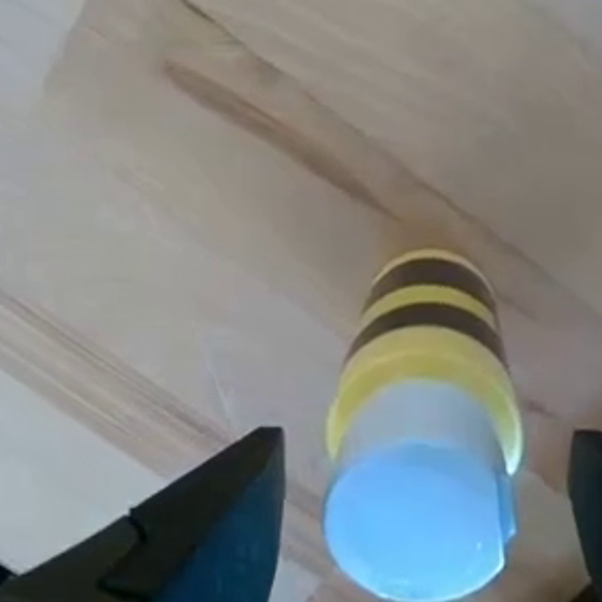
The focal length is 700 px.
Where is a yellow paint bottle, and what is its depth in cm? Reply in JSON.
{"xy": [419, 442], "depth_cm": 9.1}
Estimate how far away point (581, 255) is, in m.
0.18
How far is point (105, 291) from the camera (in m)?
0.19
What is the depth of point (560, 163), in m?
0.17
